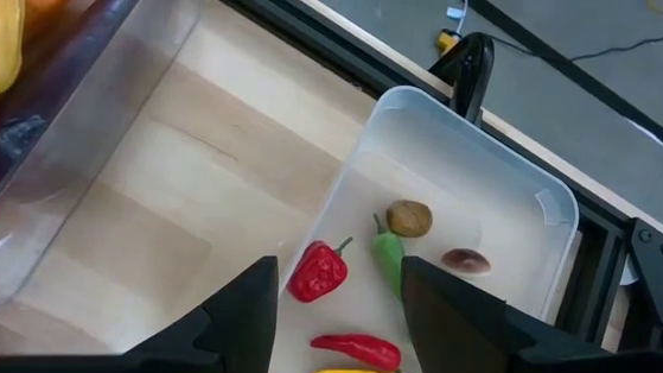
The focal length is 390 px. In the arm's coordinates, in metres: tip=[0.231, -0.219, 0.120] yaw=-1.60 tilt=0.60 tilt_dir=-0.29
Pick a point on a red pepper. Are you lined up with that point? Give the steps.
Red pepper: pixel (320, 272)
Going straight down, the gripper lands at: (296, 284)
Error right in the picture ≈ 0.014 m
Error up in the picture ≈ 0.006 m
Picture right, in the arm's axes = (cos(yaw), sin(yaw)) = (cos(-1.60), sin(-1.60)) = (-0.029, -1.000)
Picture up, in the arm's axes = (-sin(yaw), cos(yaw)) = (1.000, -0.029)
Move = error right × picture right + error up × picture up = 0.014 × (-0.029, -1.000) + 0.006 × (1.000, -0.029) = (0.006, -0.014) m
Target = tip + move = (0.231, -0.219) + (0.006, -0.014) = (0.237, -0.233) m
Distance to move = √(0.006² + (-0.014)²) = 0.015 m
Lined up (within 0.02 m)? 0.015 < 0.02, so yes
